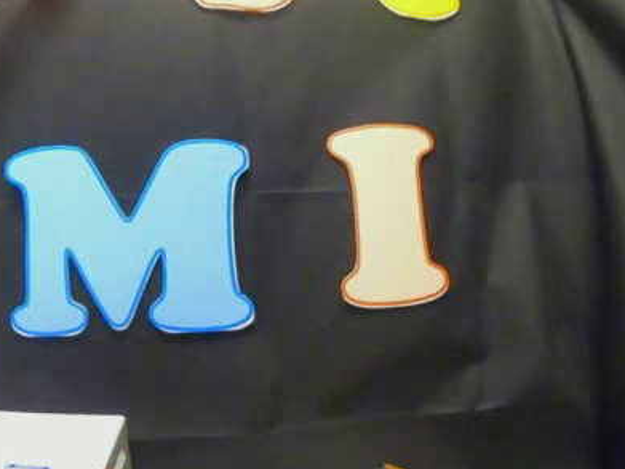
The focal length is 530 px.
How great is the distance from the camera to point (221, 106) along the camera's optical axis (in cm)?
66.6

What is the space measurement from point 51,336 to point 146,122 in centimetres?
34.3

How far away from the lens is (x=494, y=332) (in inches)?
27.58

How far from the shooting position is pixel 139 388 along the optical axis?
0.591m

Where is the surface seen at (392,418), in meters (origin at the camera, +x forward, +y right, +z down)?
(0.657, 0.117, 0.284)

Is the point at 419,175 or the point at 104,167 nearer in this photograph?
the point at 104,167

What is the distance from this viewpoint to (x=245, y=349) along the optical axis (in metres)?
0.630

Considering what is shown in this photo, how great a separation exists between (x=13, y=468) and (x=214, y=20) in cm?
69.3

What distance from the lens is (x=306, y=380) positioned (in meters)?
0.641

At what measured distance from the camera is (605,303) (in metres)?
0.689

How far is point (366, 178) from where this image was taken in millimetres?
698

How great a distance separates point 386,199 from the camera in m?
0.700

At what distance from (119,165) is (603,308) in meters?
0.739

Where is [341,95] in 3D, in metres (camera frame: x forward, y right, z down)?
(0.711, 0.046, -0.227)

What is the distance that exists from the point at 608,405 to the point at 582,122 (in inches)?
20.08

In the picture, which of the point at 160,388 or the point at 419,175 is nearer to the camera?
the point at 160,388

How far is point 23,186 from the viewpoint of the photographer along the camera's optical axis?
58.7 cm

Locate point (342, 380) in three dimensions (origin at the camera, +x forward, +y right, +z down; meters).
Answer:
(0.652, 0.044, 0.217)

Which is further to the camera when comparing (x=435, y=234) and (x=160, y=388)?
(x=435, y=234)

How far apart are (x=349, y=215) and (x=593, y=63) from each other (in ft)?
1.769

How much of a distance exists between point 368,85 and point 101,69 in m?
0.383
